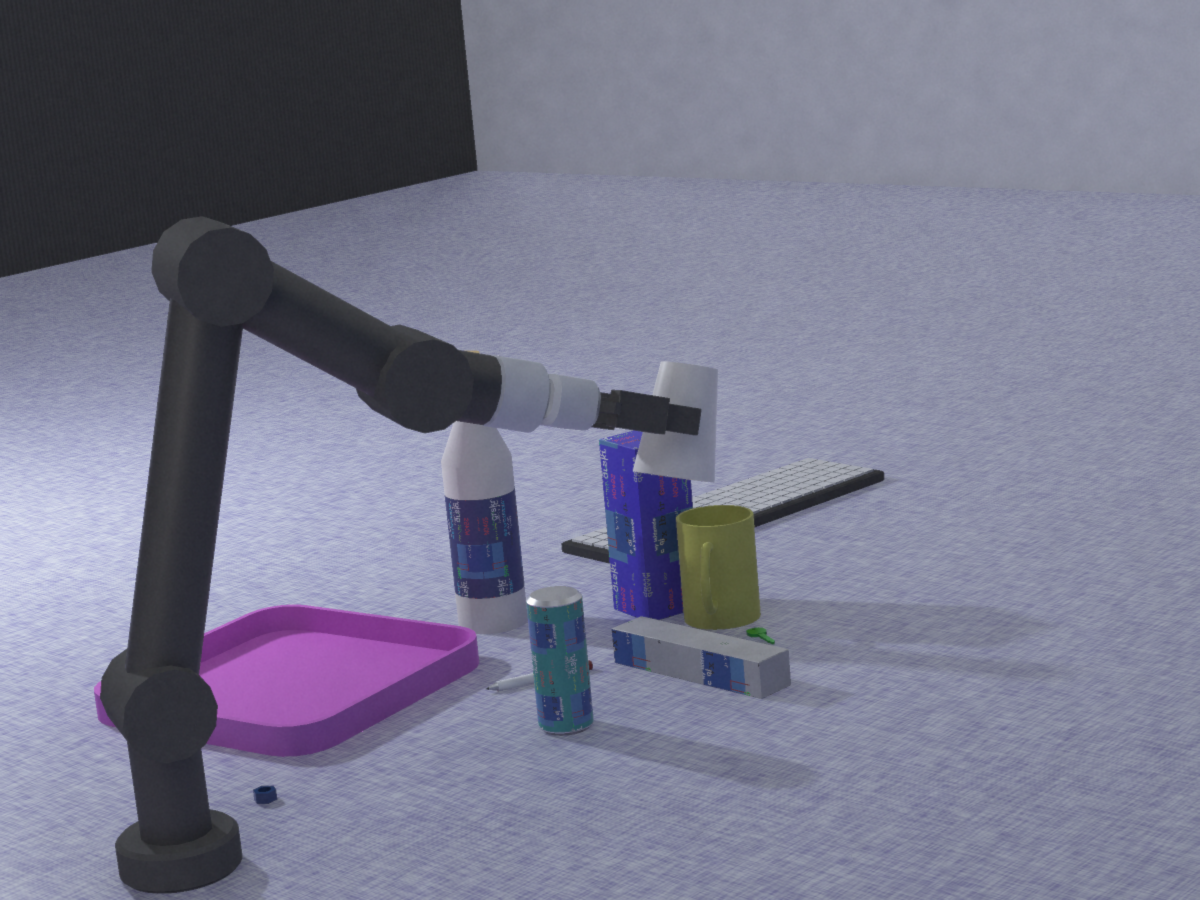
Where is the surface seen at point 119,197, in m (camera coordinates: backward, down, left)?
(-5.479, -0.578, 1.099)

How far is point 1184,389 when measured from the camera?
335.6cm

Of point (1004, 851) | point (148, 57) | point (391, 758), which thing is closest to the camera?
point (1004, 851)

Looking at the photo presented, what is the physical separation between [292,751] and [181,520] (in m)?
0.399

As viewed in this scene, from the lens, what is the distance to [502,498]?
2.549 m

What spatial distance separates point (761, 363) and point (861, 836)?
1.834 metres

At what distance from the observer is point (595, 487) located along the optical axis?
10.243ft

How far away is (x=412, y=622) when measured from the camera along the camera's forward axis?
254.2 centimetres

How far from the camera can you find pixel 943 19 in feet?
17.230

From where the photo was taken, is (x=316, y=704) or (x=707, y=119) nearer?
(x=316, y=704)

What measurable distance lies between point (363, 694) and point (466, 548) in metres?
0.222

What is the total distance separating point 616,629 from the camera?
7.991 feet

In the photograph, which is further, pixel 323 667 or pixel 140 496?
pixel 140 496

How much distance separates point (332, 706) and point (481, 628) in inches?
9.54

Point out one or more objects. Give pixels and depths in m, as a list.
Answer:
- box (702, 657): 2.355 m
- can (560, 660): 2.240 m

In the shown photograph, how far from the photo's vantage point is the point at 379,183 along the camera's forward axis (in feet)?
19.920

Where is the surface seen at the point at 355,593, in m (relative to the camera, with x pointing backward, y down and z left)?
(-2.761, 0.165, 0.282)

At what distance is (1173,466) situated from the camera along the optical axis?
9.775ft
